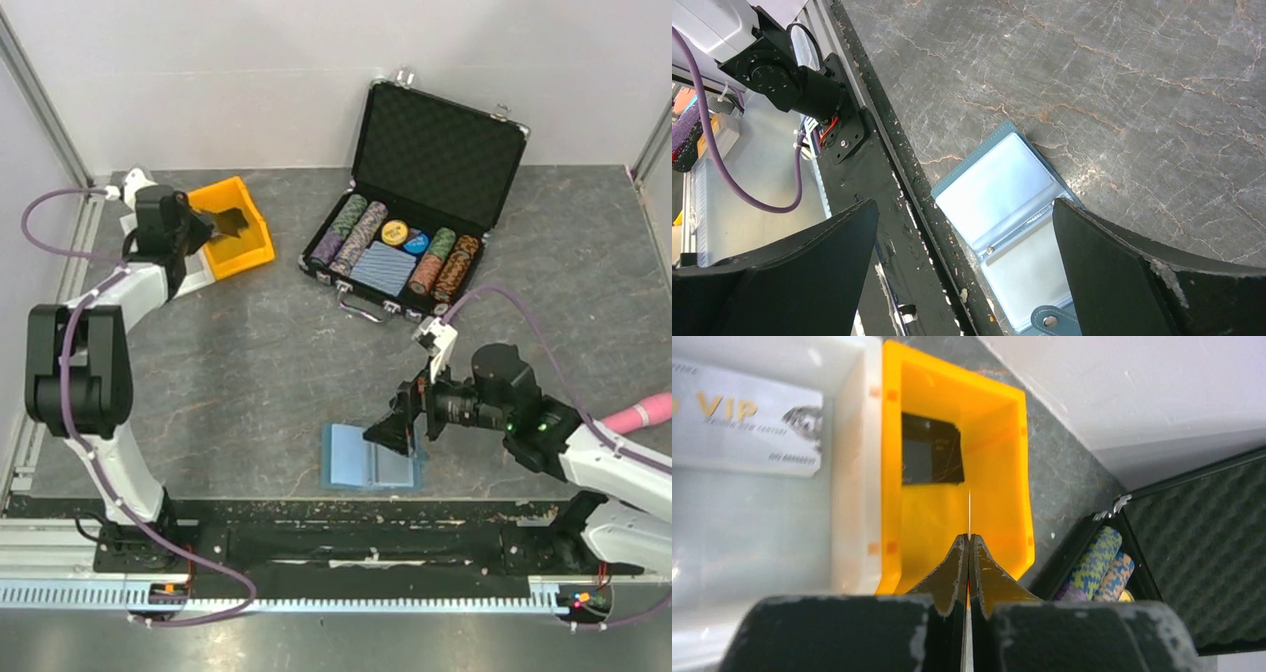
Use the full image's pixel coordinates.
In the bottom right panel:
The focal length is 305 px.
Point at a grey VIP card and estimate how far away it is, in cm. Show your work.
Pixel: (742, 420)
Edges: (741, 471), (749, 375)
Size in pixels = √((749 - 741)² + (471 - 375)²) = 96 px
Real size ≈ 5.7 cm
Distance = focal length × real size / size in pixels = 305 × 5.7 / 96 = 18.1 cm
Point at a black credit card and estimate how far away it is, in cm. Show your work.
Pixel: (932, 448)
Edges: (933, 419), (933, 483)
Size in pixels = 483 - 419 = 64 px
Real size ≈ 5.8 cm
Distance = focal length × real size / size in pixels = 305 × 5.8 / 64 = 27.6 cm
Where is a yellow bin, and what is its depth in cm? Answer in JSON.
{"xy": [1001, 476], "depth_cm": 25.3}
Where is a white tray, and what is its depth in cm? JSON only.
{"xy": [848, 476], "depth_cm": 18.9}
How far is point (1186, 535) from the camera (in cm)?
39.5
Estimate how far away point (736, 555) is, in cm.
18.8
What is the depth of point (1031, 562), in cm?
23.6
